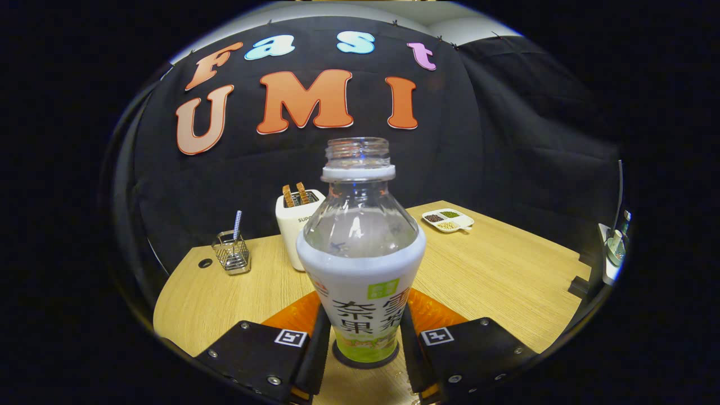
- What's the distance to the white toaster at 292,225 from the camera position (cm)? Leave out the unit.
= 32.9
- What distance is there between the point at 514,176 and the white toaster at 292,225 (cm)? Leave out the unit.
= 114.0
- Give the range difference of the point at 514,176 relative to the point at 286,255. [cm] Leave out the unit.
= 36.4
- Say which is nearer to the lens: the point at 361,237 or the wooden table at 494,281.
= point at 361,237
